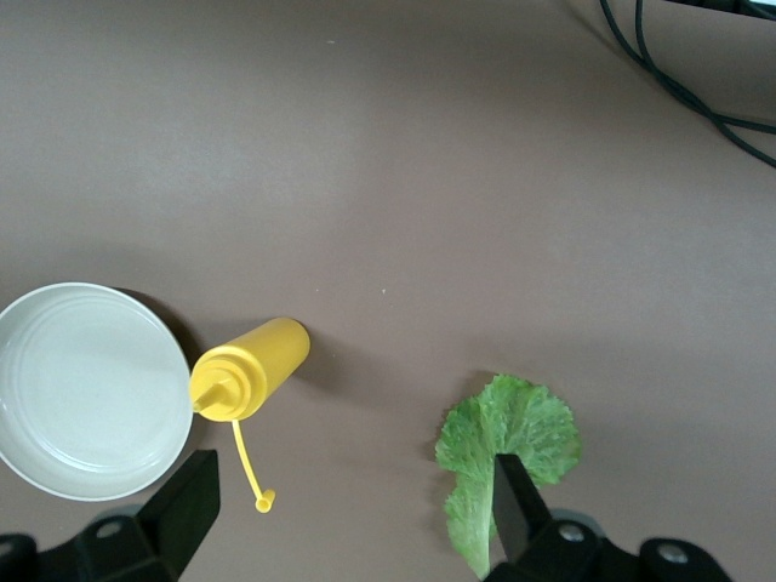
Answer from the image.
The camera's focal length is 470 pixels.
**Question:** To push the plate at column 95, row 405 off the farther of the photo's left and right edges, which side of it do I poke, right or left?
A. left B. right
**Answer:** A

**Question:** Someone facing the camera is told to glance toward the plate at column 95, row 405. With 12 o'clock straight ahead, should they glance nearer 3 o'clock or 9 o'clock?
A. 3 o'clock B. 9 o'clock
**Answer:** A

